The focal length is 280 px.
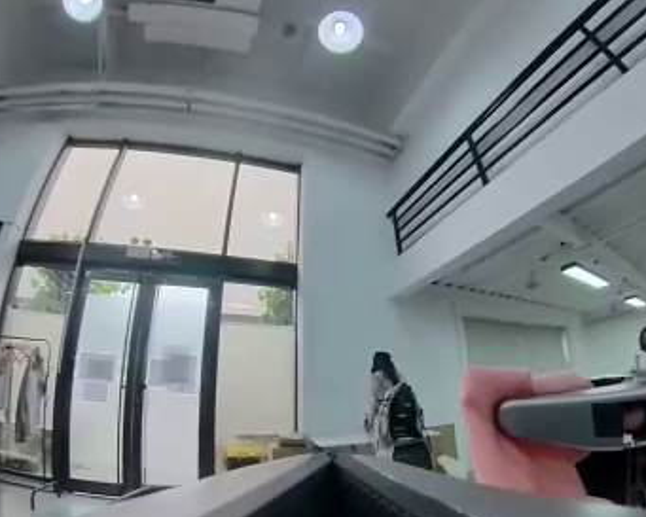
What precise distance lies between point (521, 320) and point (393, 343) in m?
2.844

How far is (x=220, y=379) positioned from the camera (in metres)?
2.819

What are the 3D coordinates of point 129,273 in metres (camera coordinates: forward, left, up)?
(2.974, 2.215, -0.101)

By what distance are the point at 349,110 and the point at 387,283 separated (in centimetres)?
303.0

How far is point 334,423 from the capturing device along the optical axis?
2.738 m

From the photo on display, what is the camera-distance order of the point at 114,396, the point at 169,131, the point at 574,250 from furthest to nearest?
the point at 169,131, the point at 574,250, the point at 114,396

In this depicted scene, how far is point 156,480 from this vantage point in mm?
2123

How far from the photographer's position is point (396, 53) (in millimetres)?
3870

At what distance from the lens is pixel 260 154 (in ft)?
13.943

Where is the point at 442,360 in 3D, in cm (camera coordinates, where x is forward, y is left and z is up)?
(349.3, -161.5, -133.7)

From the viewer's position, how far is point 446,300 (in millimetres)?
3959

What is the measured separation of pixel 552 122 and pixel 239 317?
3.722m

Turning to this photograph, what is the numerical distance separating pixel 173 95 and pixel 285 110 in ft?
4.876

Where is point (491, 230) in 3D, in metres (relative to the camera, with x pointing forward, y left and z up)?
(2.374, -1.494, 0.298)

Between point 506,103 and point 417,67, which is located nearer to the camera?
point 506,103

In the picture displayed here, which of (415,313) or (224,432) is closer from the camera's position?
(224,432)

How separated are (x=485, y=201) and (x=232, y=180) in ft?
10.544

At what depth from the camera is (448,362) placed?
3.506 metres

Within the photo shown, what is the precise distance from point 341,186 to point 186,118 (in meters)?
2.394

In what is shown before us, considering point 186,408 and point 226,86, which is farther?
point 226,86

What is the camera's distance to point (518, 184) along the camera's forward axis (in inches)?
85.14

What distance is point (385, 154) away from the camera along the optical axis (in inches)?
179.41

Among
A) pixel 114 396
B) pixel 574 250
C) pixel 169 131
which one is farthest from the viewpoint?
pixel 169 131
